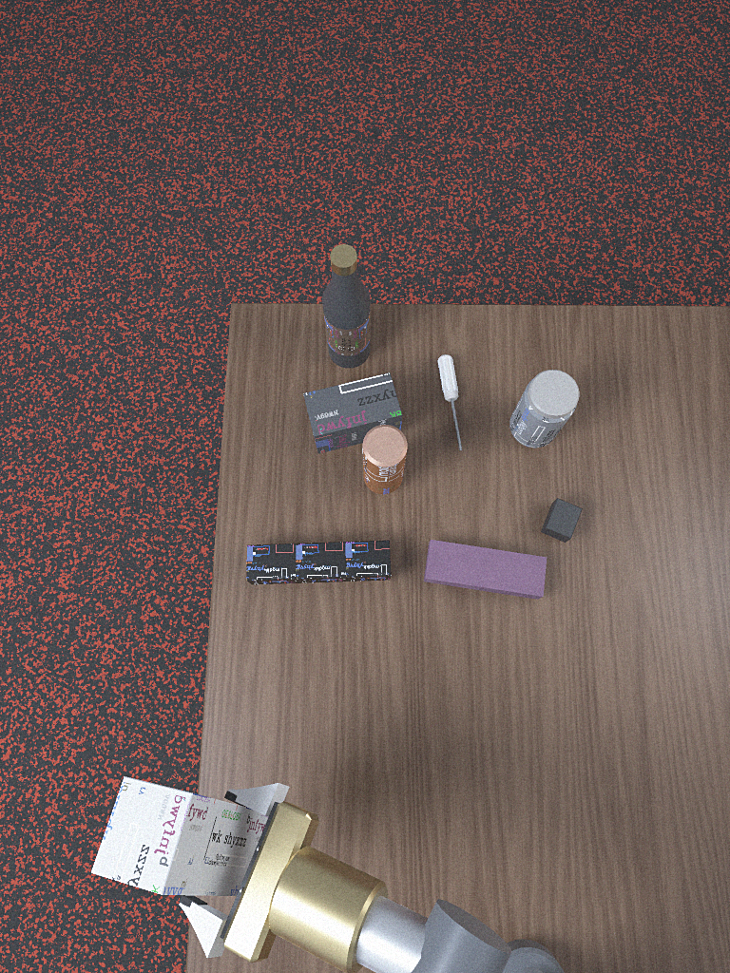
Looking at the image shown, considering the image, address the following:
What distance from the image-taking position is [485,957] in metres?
0.524

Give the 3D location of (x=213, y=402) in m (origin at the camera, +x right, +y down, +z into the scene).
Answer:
(-0.381, -0.212, 1.805)

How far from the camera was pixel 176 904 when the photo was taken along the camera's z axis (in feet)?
4.928

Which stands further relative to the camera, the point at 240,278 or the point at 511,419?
the point at 240,278

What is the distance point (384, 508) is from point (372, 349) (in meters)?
0.236

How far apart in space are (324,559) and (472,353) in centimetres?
36.8

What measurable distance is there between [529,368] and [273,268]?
1089 millimetres

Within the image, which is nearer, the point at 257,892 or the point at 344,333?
the point at 257,892

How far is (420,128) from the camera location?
202.4 cm

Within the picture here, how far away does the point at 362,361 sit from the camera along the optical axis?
1.015 metres

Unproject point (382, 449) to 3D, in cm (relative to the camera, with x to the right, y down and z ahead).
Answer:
(2.1, -4.3, 84.6)

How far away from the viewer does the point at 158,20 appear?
2.135 meters

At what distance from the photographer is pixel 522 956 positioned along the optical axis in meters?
0.791

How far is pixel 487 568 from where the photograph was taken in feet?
2.994

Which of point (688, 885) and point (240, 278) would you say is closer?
point (688, 885)

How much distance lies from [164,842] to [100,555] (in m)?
1.240

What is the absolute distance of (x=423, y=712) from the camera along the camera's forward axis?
0.894 metres
